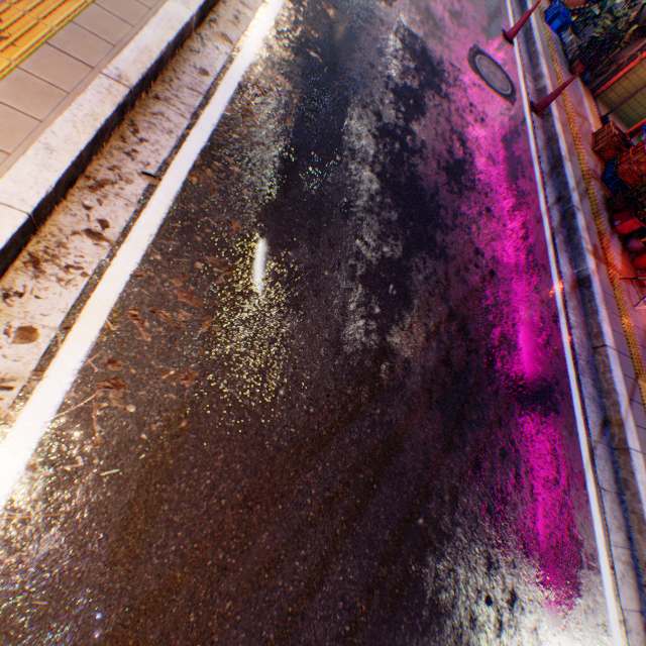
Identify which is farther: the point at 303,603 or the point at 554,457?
the point at 554,457

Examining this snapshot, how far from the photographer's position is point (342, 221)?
11.2 ft

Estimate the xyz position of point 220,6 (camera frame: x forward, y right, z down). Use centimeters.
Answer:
(371, -118, -363)

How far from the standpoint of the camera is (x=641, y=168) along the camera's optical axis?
6.43 metres

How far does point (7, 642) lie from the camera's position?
150cm

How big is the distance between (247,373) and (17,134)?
2.15 m

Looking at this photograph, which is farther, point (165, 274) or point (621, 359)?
point (621, 359)

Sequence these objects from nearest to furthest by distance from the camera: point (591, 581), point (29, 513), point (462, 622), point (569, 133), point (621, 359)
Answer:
point (29, 513)
point (462, 622)
point (591, 581)
point (621, 359)
point (569, 133)

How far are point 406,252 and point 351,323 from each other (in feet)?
4.11

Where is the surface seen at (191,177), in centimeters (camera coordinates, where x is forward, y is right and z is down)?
(279, -114, -126)

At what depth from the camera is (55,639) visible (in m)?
1.57

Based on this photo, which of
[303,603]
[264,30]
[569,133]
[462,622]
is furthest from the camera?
[569,133]

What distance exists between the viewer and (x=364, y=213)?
11.8ft

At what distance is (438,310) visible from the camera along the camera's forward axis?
3.58m

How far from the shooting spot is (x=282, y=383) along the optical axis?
8.23 feet

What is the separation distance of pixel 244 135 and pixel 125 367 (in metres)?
2.49

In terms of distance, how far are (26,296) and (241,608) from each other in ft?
7.50

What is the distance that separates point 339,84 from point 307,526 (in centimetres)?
499

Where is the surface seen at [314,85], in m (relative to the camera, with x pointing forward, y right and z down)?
(4.01, -0.11, -2.95)

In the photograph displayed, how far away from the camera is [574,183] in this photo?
244 inches

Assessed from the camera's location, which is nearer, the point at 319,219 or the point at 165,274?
the point at 165,274

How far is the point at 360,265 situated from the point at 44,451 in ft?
9.08

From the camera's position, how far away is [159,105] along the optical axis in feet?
9.45
